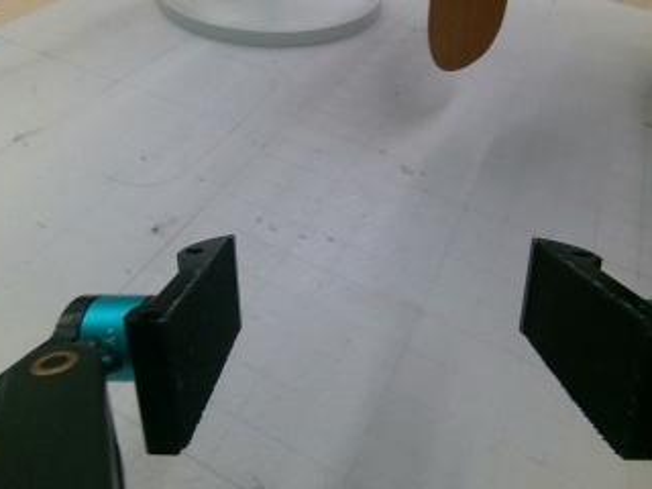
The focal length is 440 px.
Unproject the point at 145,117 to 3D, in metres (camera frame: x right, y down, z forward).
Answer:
(-0.116, -0.082, 0.288)

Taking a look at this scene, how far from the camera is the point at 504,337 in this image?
7.83 inches

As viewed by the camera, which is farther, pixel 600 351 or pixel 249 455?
pixel 249 455

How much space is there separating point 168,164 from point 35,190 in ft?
0.230

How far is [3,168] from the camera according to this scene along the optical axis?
0.252 meters

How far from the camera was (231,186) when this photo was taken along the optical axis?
0.825ft

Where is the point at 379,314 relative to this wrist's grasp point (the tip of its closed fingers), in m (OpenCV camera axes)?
(0.012, 0.025, 0.090)

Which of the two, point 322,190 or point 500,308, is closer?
point 500,308

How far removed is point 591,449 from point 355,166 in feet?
0.601

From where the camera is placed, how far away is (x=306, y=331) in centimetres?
19.6

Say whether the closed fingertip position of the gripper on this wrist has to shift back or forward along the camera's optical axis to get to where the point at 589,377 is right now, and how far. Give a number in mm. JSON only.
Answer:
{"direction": "back", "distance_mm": 30}

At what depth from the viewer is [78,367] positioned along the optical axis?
0.066 m

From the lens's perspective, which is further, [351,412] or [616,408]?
[351,412]

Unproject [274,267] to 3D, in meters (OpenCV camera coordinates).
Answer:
(-0.025, 0.011, 0.217)

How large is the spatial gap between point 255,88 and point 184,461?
24.4 centimetres

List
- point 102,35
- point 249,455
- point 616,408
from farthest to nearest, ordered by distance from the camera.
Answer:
point 102,35, point 249,455, point 616,408

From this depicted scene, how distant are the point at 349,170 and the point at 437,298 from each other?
0.319 feet

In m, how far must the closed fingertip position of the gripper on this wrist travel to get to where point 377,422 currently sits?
0.086

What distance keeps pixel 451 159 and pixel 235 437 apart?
7.93 inches

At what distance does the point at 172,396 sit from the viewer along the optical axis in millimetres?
74

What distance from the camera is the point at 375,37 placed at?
1.230 ft

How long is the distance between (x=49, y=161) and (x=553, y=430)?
0.290 m

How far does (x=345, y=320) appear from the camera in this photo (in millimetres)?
200

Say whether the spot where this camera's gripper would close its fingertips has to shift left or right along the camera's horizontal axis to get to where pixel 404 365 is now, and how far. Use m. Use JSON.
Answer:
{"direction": "right", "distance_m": 0.021}

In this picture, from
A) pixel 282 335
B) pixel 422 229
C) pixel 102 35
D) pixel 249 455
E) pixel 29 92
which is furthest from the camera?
pixel 102 35

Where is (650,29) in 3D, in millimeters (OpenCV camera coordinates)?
(325, -215, 429)

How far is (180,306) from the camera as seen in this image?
7.7 centimetres
